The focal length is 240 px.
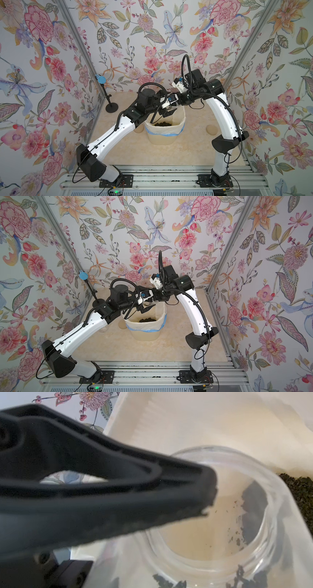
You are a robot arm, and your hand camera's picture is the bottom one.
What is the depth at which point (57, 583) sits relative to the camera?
0.351 feet

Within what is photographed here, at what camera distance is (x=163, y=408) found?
22.5 centimetres

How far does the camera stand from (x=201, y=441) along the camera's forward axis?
26.5 centimetres

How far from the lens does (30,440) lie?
88mm

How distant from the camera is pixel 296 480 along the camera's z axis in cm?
34.3

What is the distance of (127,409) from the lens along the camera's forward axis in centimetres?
21.7

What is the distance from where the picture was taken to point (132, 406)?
0.710 feet

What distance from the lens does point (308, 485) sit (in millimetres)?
334

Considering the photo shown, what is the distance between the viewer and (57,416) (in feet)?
0.292
